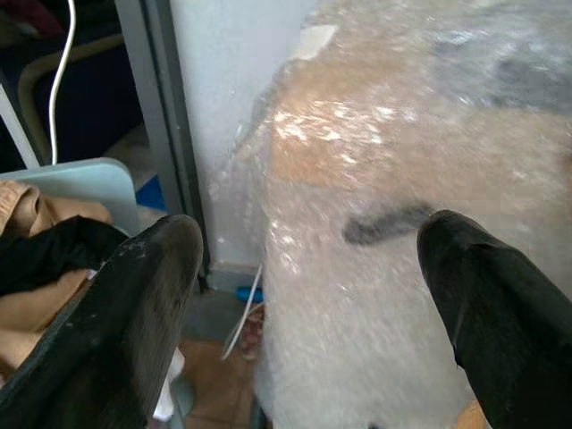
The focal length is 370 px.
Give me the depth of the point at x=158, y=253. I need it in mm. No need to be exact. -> 74 mm.
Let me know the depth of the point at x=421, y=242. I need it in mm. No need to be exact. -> 102 mm.
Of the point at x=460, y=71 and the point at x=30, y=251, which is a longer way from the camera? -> The point at x=30, y=251.
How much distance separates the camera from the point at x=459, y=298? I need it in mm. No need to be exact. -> 80 mm.
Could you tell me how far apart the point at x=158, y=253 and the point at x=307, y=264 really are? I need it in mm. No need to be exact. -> 196 mm.
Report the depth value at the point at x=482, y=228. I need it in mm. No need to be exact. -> 91 mm.
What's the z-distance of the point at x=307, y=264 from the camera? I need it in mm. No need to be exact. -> 263 mm.
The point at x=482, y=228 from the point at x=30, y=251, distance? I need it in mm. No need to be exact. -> 403 mm.
